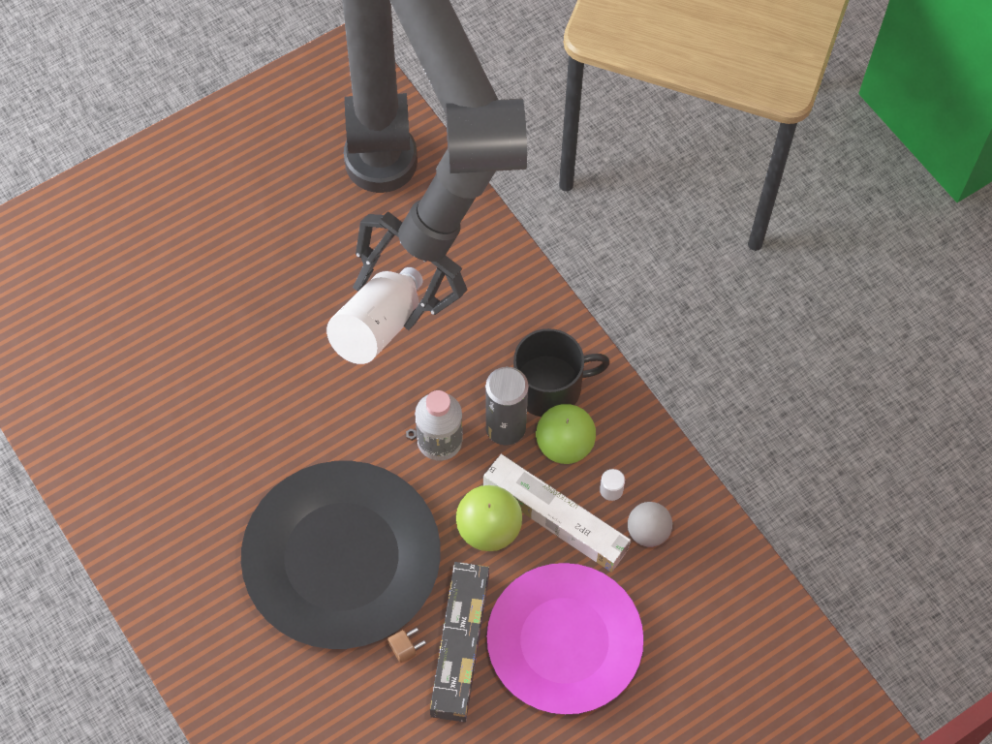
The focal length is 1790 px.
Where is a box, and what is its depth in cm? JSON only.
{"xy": [459, 642], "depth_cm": 219.4}
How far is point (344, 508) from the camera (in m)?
2.304
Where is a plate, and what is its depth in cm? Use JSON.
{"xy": [340, 554], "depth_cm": 227.6}
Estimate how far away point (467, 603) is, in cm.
221.6
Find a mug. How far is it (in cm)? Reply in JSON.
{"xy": [553, 368], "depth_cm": 239.2}
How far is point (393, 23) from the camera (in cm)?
362.7
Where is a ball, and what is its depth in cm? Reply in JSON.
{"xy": [650, 524], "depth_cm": 224.3}
